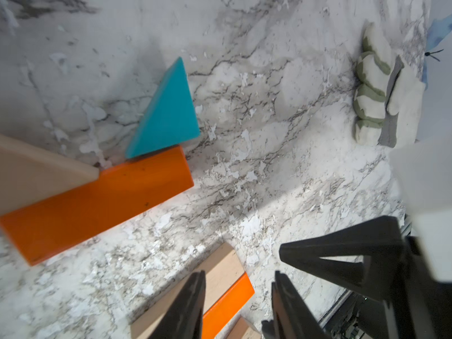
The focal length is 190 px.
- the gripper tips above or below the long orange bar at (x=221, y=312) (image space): above
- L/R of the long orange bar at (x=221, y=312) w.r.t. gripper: left
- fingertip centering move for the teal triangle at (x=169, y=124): left 3.5cm, up 6.5cm
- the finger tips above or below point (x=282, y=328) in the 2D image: above
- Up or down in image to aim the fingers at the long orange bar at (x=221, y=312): down
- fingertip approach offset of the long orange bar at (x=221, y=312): 3.2cm
